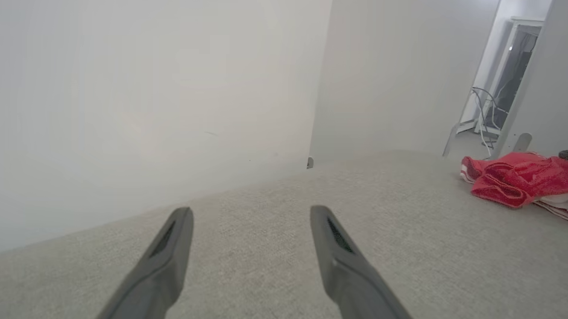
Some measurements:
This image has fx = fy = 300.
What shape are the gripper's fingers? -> They are long and narrow, with blunt tips.
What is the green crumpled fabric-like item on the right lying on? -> The crumpled item on the right is red, not green, and it lies on the speckled grey-beige surface.
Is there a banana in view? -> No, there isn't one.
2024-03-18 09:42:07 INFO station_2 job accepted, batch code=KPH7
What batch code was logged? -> The batch code is KPH7.
What's the depth of the spot seen at (112, 77) in this frame? -> ~14.4 in
